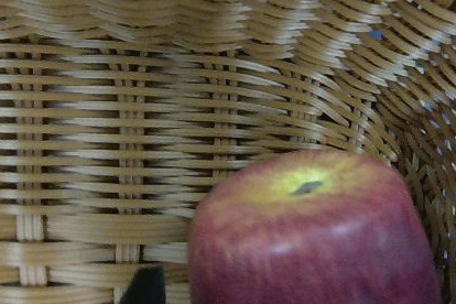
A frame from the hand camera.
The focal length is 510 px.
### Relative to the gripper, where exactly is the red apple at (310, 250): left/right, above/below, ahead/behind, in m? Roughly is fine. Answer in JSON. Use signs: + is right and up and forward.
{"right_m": 0.00, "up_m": 0.02, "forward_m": -0.02}

